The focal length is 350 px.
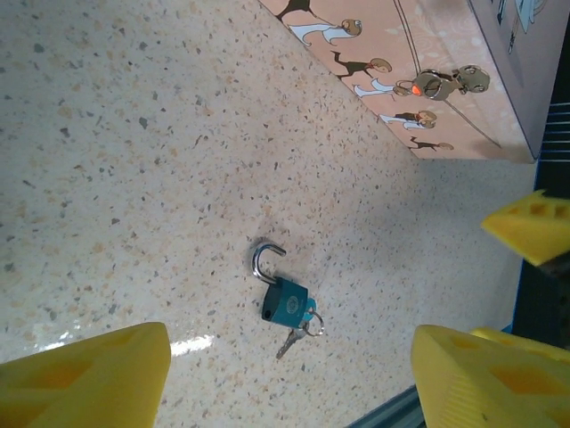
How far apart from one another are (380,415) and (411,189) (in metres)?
0.207

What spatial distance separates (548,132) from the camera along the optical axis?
0.686 meters

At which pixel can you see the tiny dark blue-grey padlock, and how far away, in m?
[285,301], 0.189 m

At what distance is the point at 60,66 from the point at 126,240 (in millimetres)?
65

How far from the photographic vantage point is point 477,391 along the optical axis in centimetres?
6.2

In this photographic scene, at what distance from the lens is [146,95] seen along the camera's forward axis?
136 mm

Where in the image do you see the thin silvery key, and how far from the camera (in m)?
[289, 341], 0.212 m

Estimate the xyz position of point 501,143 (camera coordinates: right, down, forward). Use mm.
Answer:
(143, -46, 226)

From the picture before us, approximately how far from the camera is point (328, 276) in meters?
0.231

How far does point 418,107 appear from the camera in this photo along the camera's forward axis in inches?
8.46

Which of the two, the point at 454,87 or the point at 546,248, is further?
the point at 546,248

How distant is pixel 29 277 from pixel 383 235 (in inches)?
9.02

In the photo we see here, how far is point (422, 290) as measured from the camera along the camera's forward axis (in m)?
0.342

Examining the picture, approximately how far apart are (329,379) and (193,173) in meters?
0.181

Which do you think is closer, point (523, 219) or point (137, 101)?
point (137, 101)

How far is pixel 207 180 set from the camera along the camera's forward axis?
0.160m

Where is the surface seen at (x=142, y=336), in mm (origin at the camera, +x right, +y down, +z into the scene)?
(-33, 28, 79)

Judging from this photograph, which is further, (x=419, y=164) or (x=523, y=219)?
(x=419, y=164)

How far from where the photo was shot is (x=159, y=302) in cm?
15.0
